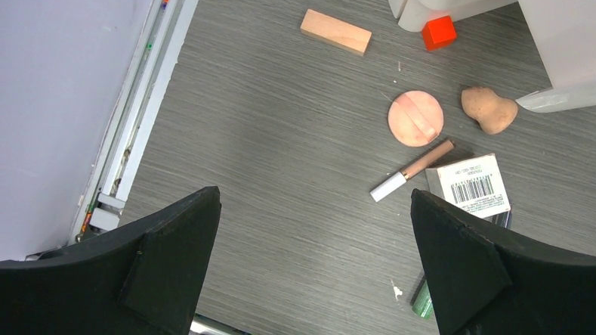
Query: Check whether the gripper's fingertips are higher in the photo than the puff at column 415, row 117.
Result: No
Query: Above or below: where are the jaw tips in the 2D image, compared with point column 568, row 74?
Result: Below
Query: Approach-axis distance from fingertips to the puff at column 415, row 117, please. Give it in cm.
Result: About 17.1 centimeters
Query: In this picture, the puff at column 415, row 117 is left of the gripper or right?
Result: Right
